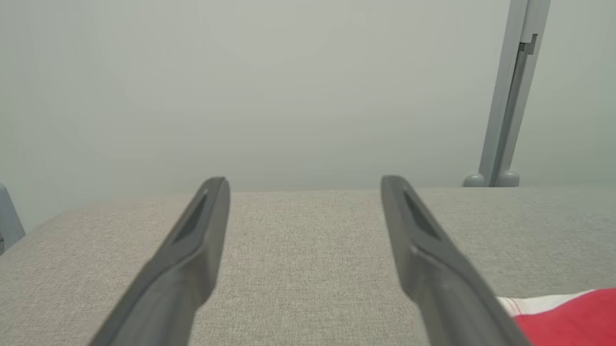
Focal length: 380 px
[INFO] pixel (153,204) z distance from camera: 441 millimetres
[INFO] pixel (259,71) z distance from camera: 662 millimetres
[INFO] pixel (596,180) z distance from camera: 755 millimetres
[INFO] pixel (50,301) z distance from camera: 304 millimetres
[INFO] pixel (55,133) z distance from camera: 711 millimetres
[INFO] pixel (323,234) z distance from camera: 367 millimetres
